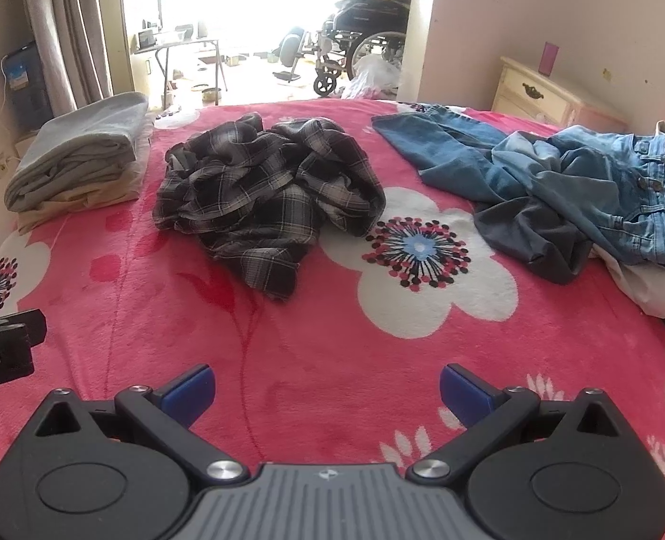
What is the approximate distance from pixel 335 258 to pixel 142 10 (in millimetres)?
2159

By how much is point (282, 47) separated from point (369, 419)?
237.2cm

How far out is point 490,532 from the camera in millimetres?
39

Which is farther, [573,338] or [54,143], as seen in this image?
[54,143]

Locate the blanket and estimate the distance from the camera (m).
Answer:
(331, 337), 0.326 m

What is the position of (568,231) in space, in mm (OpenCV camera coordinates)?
(328, -58, 410)

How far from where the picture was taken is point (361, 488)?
2.04 inches

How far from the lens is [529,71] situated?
1210 mm

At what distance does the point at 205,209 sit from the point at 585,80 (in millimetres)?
1907

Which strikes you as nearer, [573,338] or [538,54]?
[573,338]

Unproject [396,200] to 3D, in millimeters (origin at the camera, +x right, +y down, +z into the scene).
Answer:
(91, -98, 489)

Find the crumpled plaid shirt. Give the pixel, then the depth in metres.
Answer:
[264,194], 0.377 metres

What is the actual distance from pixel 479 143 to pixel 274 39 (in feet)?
7.278

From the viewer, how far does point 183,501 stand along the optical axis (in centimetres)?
4.5

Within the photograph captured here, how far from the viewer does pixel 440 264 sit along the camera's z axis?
40.3 cm

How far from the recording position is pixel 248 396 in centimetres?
27.7

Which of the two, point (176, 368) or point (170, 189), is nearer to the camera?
point (176, 368)

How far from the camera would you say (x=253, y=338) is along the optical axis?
31.7cm

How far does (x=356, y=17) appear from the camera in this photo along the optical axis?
5.582 feet
